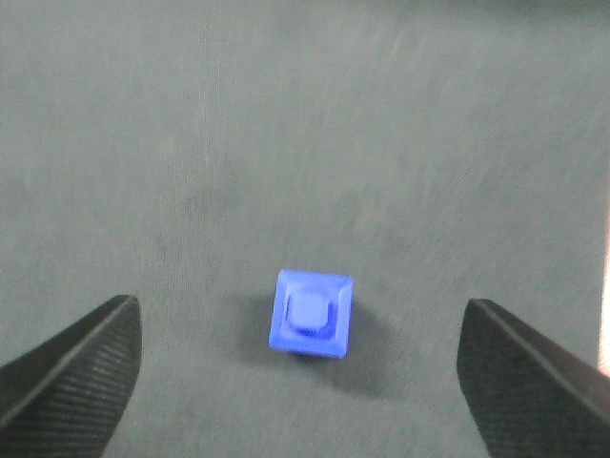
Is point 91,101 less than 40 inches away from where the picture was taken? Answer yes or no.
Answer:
yes
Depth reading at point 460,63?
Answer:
15.9 inches
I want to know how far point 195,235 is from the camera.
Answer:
14.9 inches
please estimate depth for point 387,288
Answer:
13.8 inches
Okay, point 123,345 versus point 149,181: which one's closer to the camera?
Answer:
point 123,345
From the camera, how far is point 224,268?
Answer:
14.4 inches
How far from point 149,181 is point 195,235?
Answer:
2.5 inches
